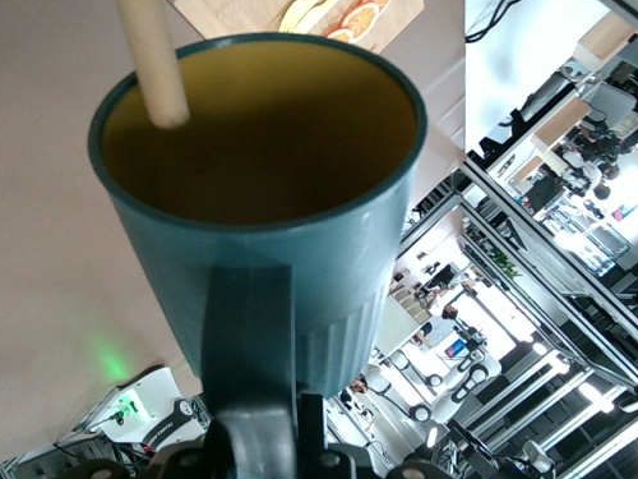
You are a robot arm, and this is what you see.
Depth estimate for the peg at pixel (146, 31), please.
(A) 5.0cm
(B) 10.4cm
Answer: B
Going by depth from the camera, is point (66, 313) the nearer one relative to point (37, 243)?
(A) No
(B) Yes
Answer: A
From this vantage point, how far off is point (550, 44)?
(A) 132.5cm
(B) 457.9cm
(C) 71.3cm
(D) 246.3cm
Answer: A
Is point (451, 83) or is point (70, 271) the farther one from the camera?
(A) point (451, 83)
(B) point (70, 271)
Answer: A
